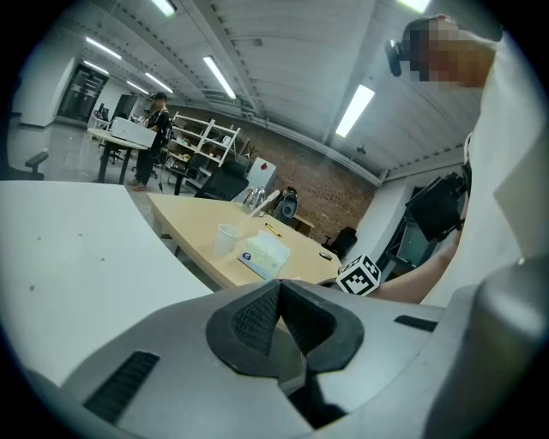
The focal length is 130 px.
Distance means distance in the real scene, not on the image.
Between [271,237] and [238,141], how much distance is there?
4.101 meters

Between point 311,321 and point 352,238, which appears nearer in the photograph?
point 311,321

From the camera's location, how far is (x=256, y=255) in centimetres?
36.1

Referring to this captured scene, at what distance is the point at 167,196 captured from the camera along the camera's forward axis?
1.580 feet

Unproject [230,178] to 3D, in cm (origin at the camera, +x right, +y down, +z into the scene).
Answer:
(-56.1, -45.9, 144.2)

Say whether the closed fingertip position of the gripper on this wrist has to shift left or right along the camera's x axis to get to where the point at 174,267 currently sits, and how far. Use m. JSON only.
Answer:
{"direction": "left", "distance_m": 0.227}

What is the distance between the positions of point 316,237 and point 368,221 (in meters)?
1.454

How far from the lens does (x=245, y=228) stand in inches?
26.22

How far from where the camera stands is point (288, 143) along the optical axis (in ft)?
11.296

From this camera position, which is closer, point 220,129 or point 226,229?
point 226,229

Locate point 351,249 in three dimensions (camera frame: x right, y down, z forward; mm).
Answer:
(1869, 828, 3001)

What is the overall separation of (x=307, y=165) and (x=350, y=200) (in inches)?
61.15

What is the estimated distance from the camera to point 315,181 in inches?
135.49

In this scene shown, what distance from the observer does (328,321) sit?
0.062m

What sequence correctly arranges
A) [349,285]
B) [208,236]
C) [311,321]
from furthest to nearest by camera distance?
[208,236] > [349,285] > [311,321]

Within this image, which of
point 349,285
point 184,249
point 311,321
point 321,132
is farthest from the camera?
point 321,132

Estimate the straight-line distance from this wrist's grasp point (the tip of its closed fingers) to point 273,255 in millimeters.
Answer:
252

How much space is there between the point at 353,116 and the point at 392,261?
268.8cm

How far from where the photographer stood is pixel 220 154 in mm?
3393

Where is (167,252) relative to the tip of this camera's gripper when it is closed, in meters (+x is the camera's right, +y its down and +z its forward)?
(-0.264, 0.028, 0.132)

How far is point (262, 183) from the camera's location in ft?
9.813

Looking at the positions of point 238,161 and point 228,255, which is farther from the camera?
point 238,161

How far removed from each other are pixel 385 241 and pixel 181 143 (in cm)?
597.4

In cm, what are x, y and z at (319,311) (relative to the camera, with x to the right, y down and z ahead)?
(2.6, 5.8, 6.8)

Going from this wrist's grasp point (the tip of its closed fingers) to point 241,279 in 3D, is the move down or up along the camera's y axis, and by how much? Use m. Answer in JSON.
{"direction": "down", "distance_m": 0.110}

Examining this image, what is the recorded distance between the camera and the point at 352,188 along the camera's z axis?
3.299 m

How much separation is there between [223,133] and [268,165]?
6.356 ft
